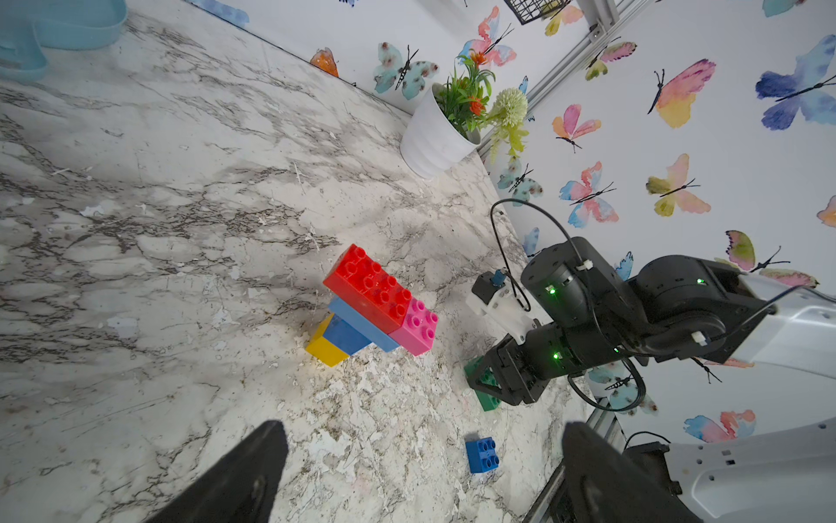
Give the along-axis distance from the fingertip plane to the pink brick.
Ignoring sideways offset, the pink brick is ahead of the fingertips along the approach axis by 12.4 cm.
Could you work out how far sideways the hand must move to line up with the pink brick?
Measured sideways from the fingers, the position of the pink brick is 0.4 cm left.
